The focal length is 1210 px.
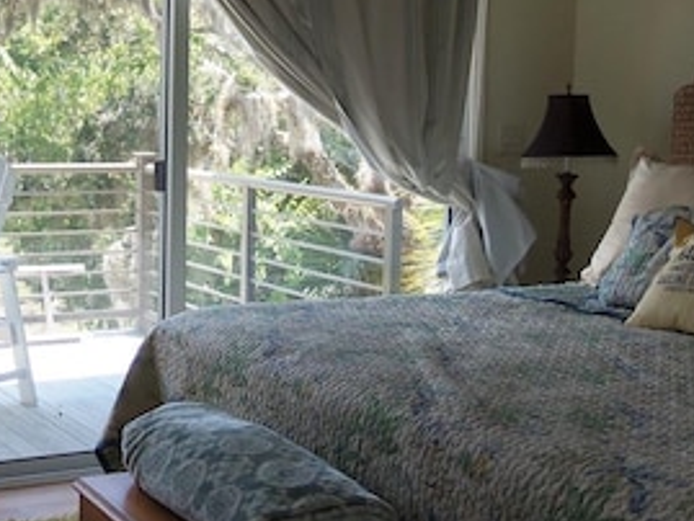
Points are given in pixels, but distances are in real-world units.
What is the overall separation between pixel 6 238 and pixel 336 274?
53.0 inches

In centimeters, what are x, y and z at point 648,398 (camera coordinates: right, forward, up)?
(58, 243, -26)

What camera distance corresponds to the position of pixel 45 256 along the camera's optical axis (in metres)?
4.17

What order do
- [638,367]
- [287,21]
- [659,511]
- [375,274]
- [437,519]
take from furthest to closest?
1. [375,274]
2. [287,21]
3. [638,367]
4. [437,519]
5. [659,511]

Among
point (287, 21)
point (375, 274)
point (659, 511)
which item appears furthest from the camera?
point (375, 274)

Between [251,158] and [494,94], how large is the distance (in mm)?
952

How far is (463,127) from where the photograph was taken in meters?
4.56

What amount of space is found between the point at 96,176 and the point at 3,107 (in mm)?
408

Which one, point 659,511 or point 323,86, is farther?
point 323,86

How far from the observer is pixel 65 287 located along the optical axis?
4218mm

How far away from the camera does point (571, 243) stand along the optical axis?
4705mm

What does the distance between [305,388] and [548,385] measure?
1.64 feet

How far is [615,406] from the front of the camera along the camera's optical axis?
7.76 ft

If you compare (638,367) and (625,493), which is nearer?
(625,493)

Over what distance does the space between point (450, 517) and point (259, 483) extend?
34 cm

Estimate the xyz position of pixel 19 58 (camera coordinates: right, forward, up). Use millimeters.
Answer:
(-1077, 3863, 666)

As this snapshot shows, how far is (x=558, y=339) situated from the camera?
2985mm

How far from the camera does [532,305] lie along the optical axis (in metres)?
3.48

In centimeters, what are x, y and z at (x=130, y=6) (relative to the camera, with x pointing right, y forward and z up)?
(-73, 402, 86)

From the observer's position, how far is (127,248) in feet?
13.8

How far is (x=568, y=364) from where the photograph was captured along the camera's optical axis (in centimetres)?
270

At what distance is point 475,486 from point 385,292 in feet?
8.61

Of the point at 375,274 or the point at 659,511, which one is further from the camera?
the point at 375,274
